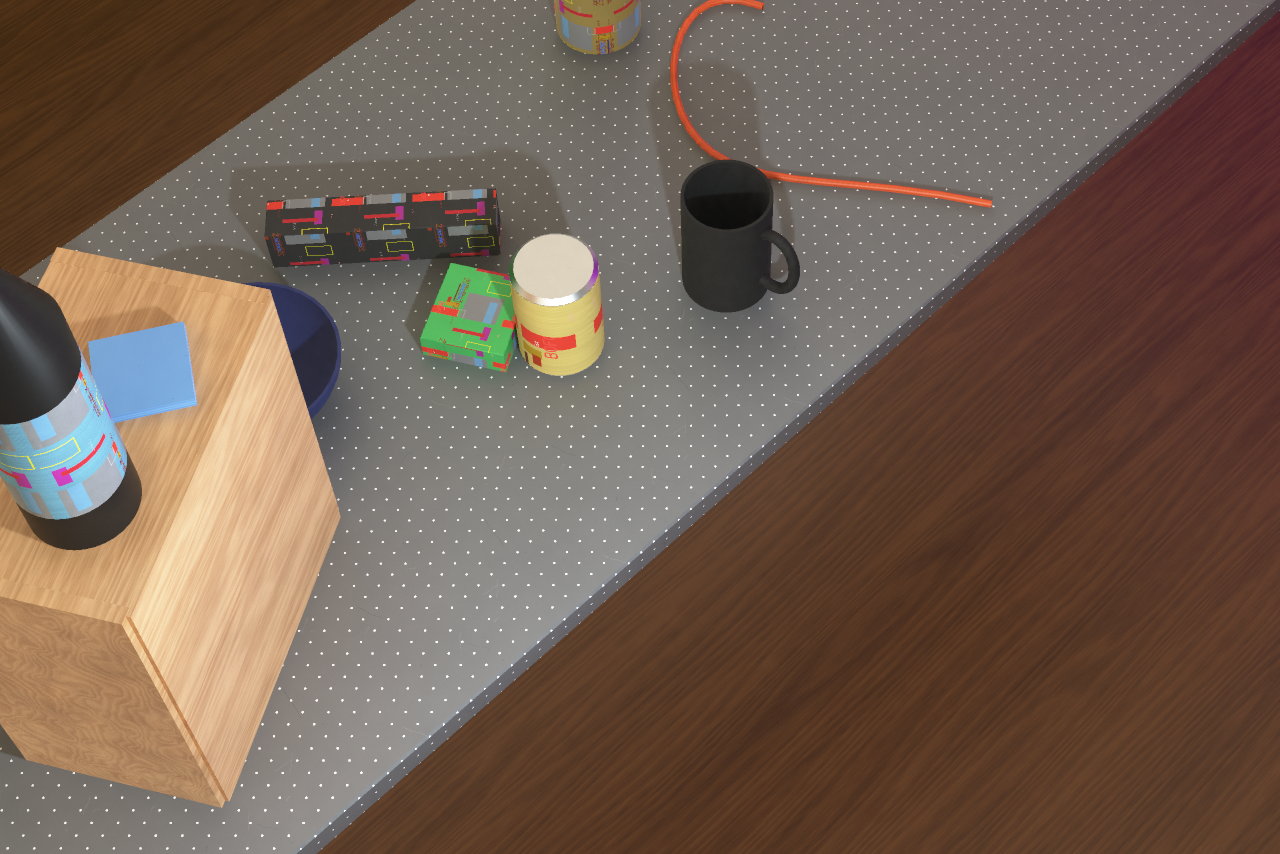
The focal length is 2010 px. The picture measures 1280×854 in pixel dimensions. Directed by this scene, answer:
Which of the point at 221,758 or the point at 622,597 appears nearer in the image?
the point at 221,758

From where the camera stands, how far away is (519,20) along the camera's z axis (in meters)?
1.944

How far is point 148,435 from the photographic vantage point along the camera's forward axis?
1.338 meters

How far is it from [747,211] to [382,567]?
441 millimetres

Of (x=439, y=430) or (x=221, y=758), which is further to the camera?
(x=439, y=430)

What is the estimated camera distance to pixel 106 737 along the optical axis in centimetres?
145.2

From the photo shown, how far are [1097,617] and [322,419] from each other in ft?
4.215

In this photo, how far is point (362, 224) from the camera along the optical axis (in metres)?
1.757

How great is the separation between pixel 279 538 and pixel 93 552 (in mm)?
236

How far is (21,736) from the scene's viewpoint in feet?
4.922

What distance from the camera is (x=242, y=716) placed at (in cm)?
151.2

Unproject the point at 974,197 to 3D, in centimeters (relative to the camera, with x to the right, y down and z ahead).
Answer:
(29.9, -20.5, 180.2)

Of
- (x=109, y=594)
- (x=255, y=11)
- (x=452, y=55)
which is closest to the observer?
(x=109, y=594)

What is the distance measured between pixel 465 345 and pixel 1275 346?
1540mm

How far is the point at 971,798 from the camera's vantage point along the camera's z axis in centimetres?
249.3

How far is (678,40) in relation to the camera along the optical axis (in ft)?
6.282

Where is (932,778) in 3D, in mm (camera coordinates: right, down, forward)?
(364, 438, 2508)
